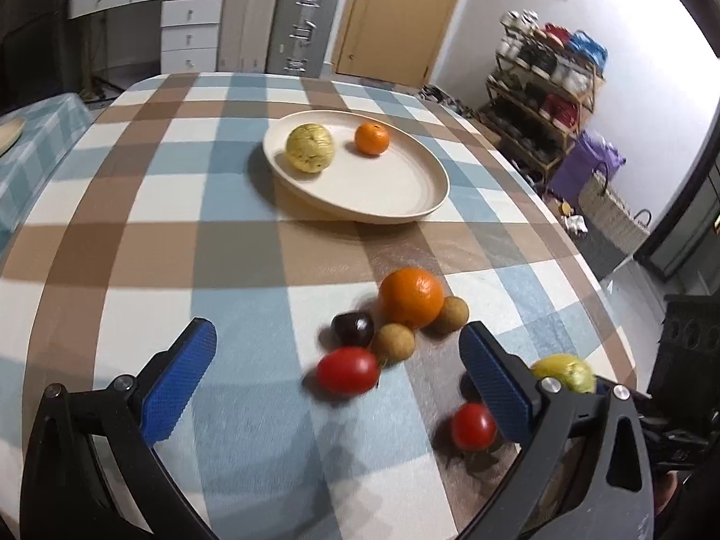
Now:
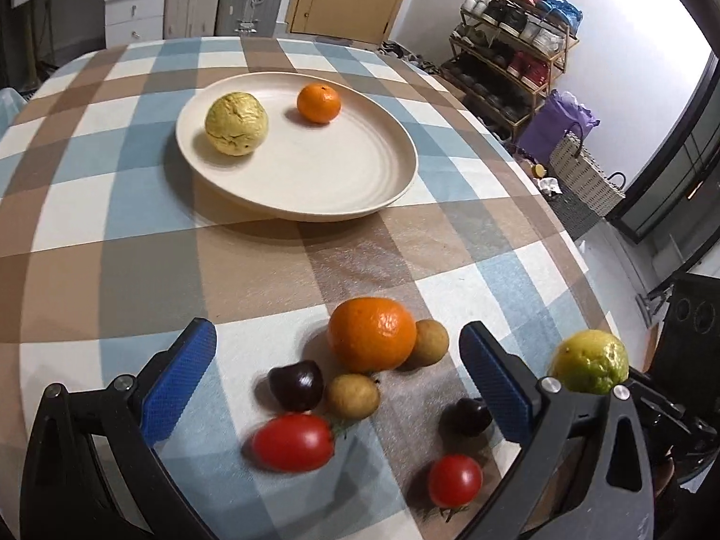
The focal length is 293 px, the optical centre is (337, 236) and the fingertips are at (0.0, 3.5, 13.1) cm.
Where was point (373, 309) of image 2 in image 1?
[413, 274]
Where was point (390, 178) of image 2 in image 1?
[427, 197]
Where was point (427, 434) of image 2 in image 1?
[452, 386]
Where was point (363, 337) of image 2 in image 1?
[405, 291]
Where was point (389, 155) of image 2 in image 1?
[426, 181]
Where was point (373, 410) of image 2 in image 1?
[410, 354]
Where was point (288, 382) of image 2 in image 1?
[348, 324]
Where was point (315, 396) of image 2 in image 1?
[368, 336]
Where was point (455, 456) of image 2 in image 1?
[475, 404]
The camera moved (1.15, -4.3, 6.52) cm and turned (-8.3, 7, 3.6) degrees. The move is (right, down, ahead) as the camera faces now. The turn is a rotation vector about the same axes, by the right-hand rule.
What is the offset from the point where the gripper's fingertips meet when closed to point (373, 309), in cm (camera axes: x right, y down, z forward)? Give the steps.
Match in image 1: (413, 274)
Lens distortion: small
Without the rotation = (413, 274) rotated by (8.3, -7, -3.6) degrees = (376, 227)
Disparity in y = 227 − 309 = -82 px
Pixels from centre = 227 − 236 = -9 px
Depth = (focal length × move down − pixels from centre × move ahead) / disparity = (293 × (-4.3) − (-9) × 6.52) / (-82) = (-1259.9 − (-58.68)) / (-82) = -1201.22 / (-82) = 14.6 cm
Right of the camera ≈ 1.8 cm
Down from the camera ≈ 3.8 cm
Offset = (right, down, depth) − fingertips = (1.8, 3.8, 14.6) − (0.0, 3.5, 13.1) = (1.8, 0.3, 1.5) cm
Would closing now pinch that exact spot? maybe
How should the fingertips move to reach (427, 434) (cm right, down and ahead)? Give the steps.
Match in image 1: (452, 386)
Lens distortion: too large to triangulate
Estimated depth ≈ 14.9 cm
Right of the camera ≈ 5.7 cm
Down from the camera ≈ 12.7 cm
Offset = (right, down, depth) − fingertips = (5.7, 12.7, 14.9) − (0.0, 3.5, 13.1) = (5.7, 9.2, 1.8) cm
Would closing now pinch that exact spot? no
